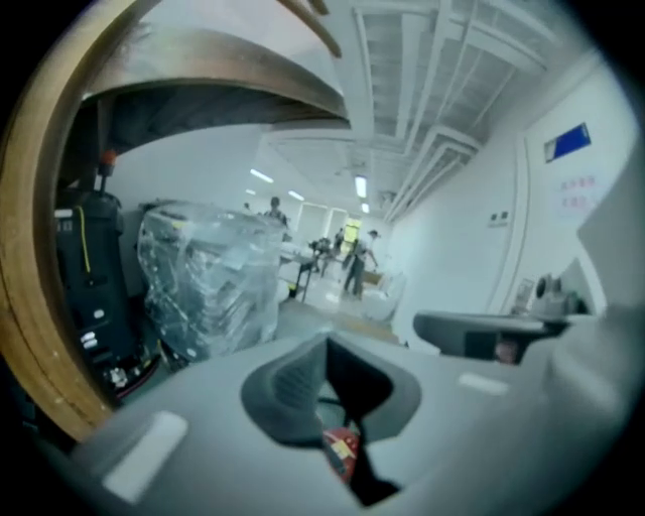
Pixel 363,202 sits 3.80 meters from the camera.
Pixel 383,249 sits 4.23 meters from the camera.
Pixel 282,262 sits 2.29 meters from the camera.
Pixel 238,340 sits 0.64 meters from the camera.
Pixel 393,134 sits 1.39 meters from the camera.
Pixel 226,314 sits 0.55 meters from the camera.
